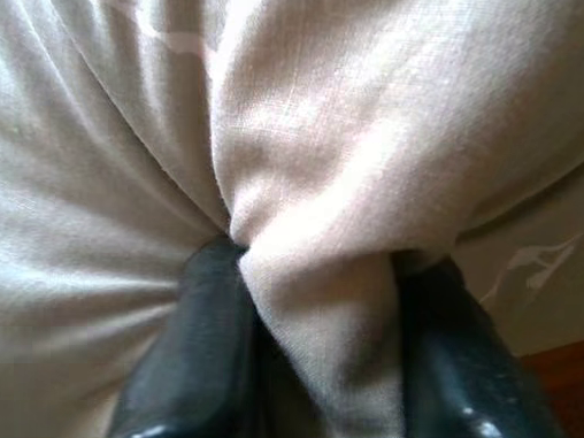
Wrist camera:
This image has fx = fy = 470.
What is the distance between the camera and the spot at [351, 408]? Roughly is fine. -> 65 mm
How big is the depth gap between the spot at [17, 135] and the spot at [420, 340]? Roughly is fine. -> 25 mm
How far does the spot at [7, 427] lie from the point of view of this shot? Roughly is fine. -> 88 mm
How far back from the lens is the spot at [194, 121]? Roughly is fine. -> 76 mm
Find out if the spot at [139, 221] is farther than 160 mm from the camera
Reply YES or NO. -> NO
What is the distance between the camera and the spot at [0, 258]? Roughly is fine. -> 86 mm
